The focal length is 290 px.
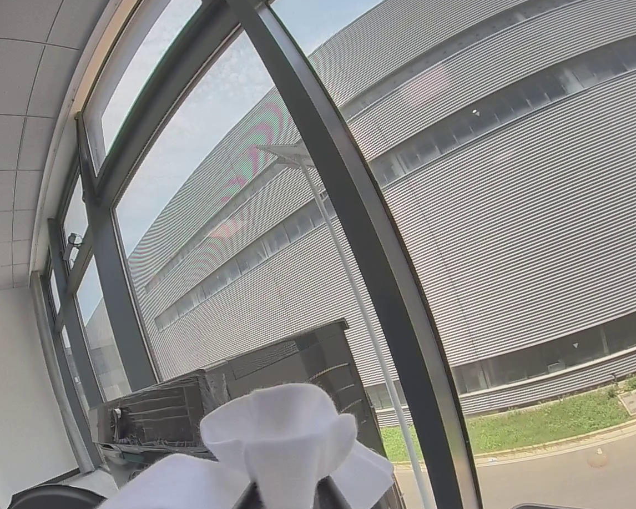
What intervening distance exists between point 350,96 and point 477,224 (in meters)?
0.483

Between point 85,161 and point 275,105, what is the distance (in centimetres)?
159.2

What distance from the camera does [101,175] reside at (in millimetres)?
1538

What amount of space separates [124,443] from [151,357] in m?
1.209

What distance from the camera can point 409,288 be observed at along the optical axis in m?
0.631

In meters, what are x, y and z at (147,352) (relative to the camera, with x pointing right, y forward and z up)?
(-0.975, 1.407, -0.526)

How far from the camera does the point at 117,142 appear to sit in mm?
1395

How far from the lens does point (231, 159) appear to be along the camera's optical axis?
104.2cm

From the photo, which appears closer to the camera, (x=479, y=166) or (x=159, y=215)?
(x=479, y=166)

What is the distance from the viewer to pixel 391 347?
588mm

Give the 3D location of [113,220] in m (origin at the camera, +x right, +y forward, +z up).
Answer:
(-1.307, 1.638, 0.282)

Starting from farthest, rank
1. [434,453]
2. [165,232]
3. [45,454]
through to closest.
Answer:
[45,454] → [165,232] → [434,453]

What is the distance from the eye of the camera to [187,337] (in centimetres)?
118.7

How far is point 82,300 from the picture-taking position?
2.250 m

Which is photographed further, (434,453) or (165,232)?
(165,232)

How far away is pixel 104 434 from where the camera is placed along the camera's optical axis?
0.443m

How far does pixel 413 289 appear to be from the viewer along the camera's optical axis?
0.642 metres

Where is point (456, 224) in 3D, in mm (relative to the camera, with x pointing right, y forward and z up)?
(316, 646, 78)

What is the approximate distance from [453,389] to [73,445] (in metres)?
4.440

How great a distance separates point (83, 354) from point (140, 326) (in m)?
1.570

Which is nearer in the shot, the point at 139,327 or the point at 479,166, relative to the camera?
the point at 479,166

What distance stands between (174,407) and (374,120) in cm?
78.7

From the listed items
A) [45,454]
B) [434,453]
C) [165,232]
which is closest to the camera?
[434,453]
